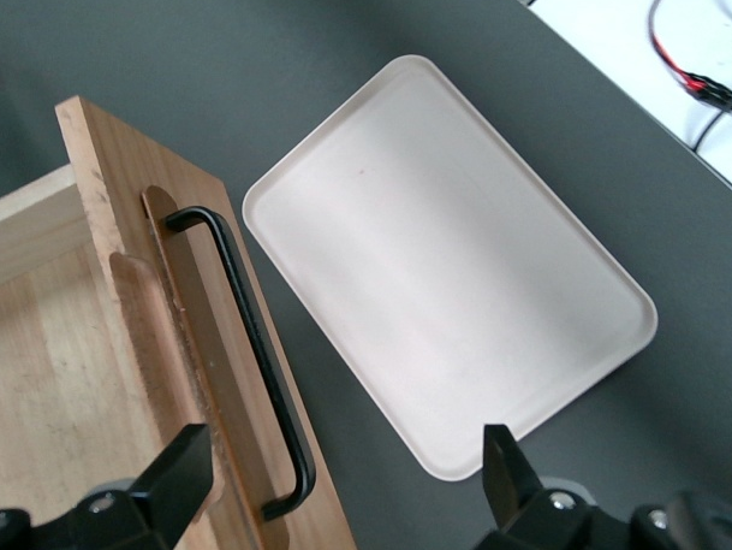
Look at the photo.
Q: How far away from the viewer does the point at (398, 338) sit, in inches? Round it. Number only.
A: 19
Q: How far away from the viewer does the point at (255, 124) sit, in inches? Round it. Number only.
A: 21
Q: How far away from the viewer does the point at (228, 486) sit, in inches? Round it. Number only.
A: 8
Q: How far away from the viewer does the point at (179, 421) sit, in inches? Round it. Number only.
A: 8
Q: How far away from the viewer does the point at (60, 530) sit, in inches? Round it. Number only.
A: 4
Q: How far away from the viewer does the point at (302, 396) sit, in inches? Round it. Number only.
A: 20
